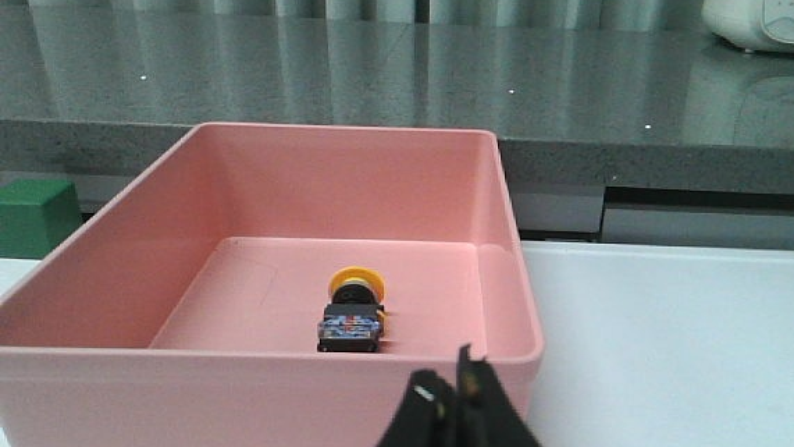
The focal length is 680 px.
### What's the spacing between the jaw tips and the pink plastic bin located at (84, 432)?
about 0.239 meters

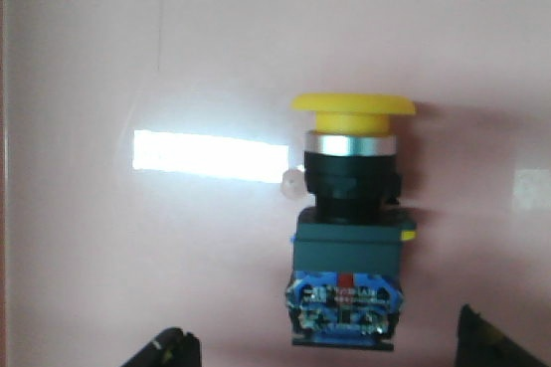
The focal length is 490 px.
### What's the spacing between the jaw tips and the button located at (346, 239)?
about 0.043 meters

